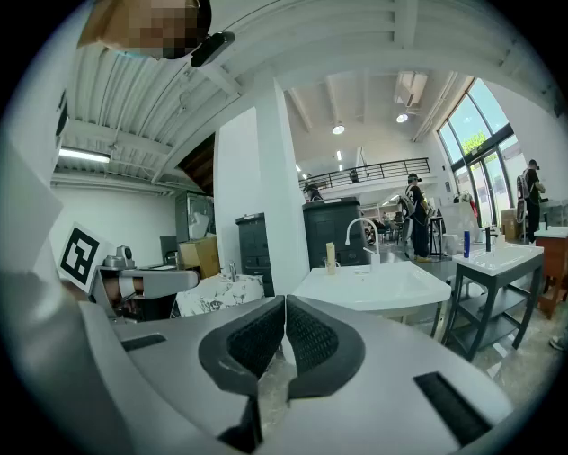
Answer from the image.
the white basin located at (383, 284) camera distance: 0.58 m
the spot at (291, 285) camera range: 0.87 m
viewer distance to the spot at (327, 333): 0.06 m
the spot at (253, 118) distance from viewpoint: 1.91 m
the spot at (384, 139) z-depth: 4.44 m
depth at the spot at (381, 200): 5.24 m
